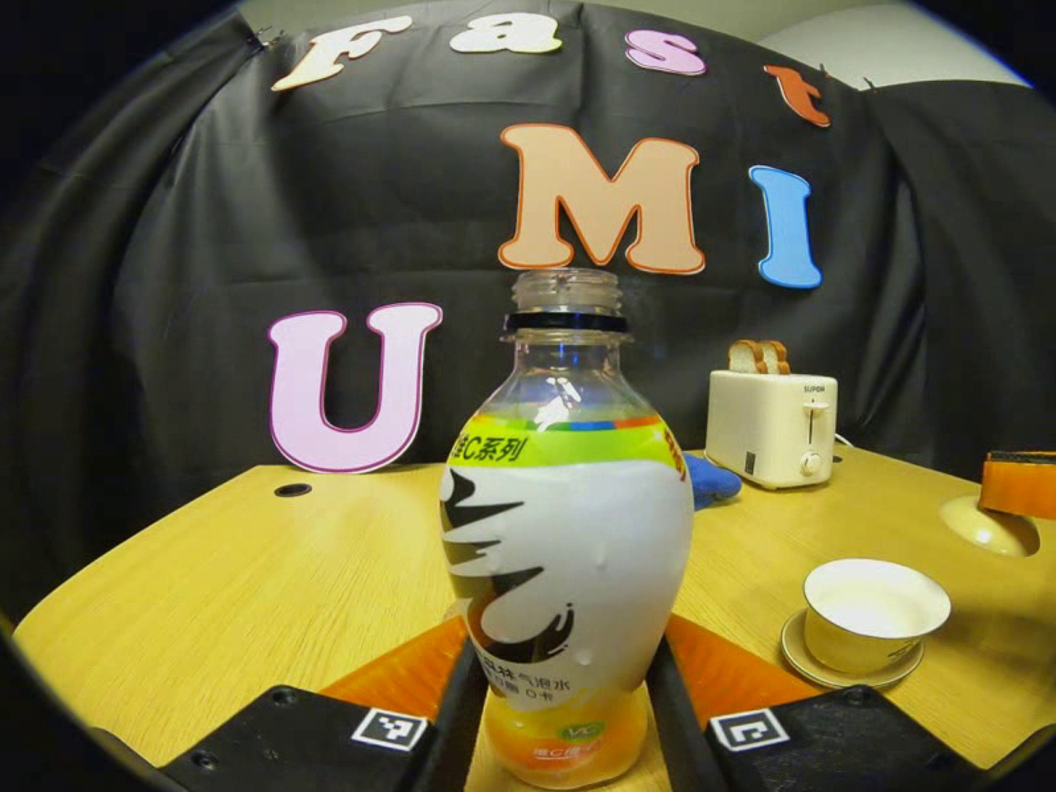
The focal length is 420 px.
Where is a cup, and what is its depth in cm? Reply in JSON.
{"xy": [878, 603], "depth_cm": 17.8}
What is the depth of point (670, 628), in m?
0.122
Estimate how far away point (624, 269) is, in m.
0.628
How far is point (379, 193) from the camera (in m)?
0.519
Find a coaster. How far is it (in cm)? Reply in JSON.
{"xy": [796, 652], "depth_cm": 16.6}
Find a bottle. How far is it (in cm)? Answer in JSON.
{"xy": [566, 491], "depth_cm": 8.2}
